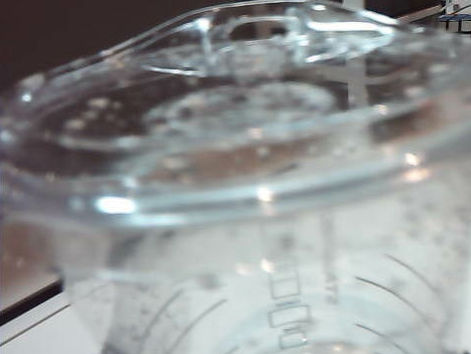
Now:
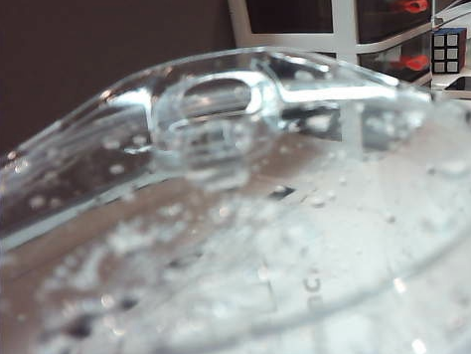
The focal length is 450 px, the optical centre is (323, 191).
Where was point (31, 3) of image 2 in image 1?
out of view
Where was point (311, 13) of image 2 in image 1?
out of view
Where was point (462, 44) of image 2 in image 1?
out of view
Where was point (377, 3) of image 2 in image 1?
out of view
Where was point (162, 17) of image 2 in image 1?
out of view
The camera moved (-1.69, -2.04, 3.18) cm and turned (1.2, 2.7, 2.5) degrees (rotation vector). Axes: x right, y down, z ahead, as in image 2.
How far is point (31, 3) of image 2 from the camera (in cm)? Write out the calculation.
Same point in image 1: out of view, so can't triangulate
Estimated depth ≈ 30.8 cm
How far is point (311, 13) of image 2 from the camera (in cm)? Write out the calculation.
Same point in image 1: out of view, so can't triangulate
Estimated depth ≈ 39.4 cm
